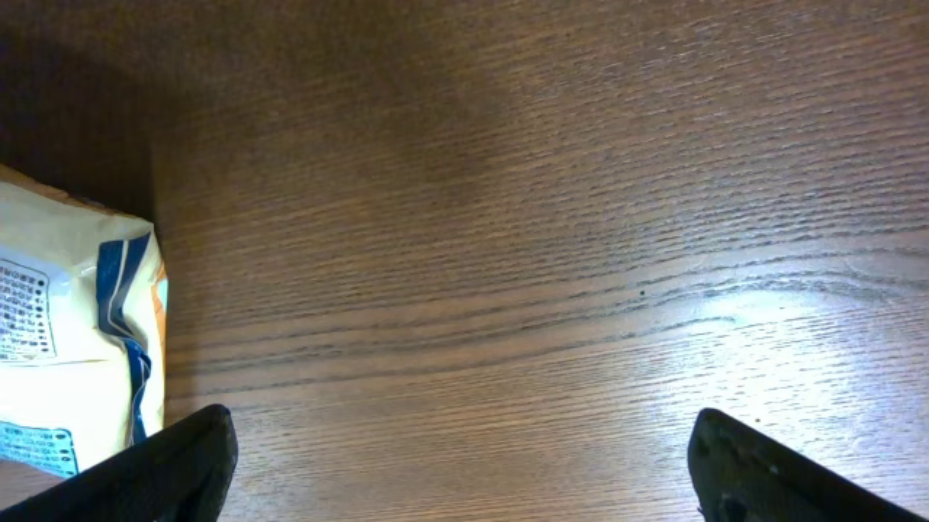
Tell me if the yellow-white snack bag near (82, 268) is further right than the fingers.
No.
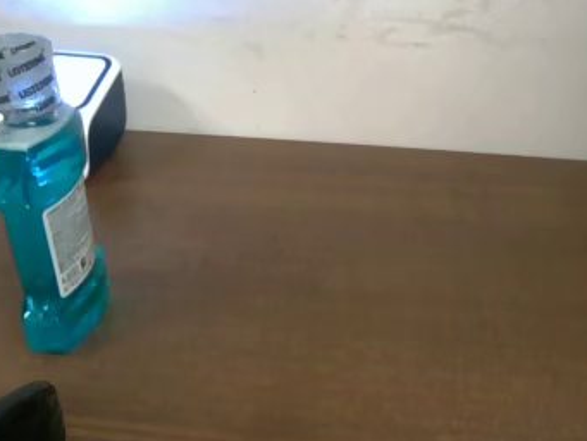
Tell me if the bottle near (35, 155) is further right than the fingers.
No.
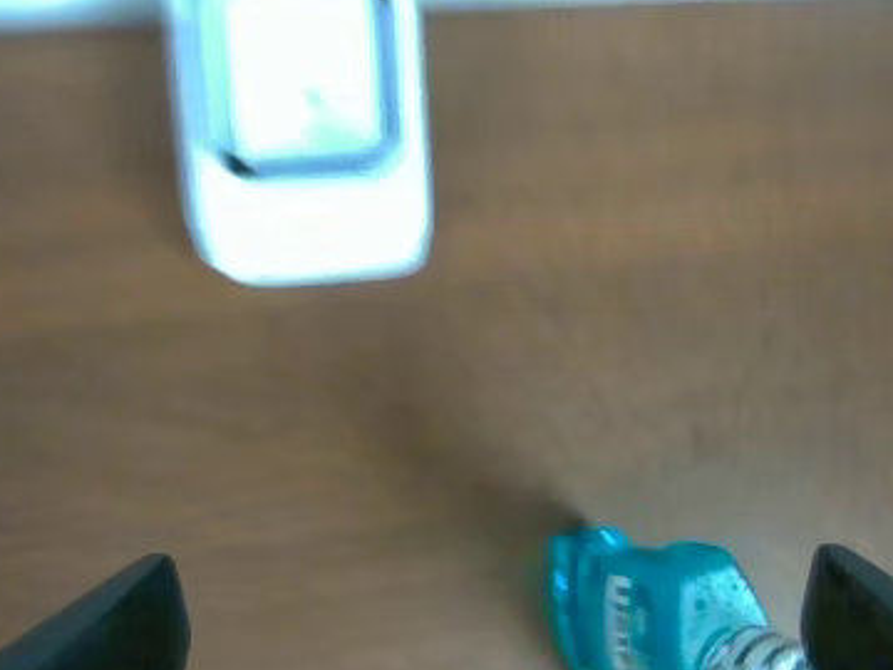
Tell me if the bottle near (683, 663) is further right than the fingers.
Yes.
